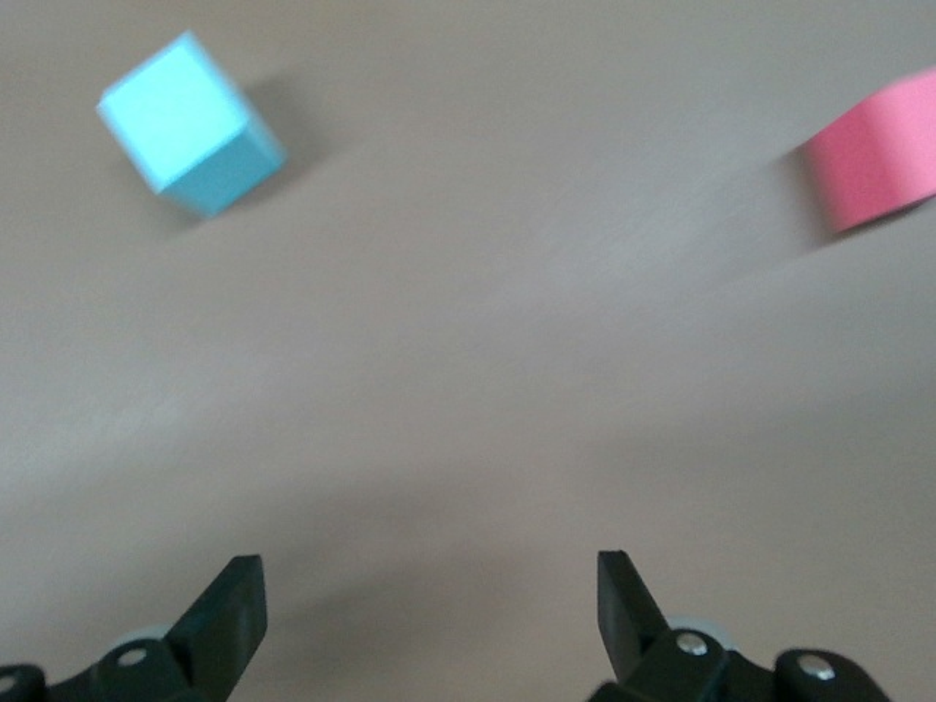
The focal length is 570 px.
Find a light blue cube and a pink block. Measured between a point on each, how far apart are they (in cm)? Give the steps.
Light blue cube: at (196, 139), depth ≈ 30.0 cm
Pink block: at (872, 157), depth ≈ 30.9 cm
Gap across the image ≈ 36.8 cm
Depth gap = 30.9 - 30.0 = 0.9 cm
Straight-line distance = √(gap across the image² + depth gap²) = √(36.8² + 0.9²) = 36.8 cm
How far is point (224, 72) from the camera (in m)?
0.359
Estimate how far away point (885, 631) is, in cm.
33.3
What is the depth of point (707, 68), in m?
0.347
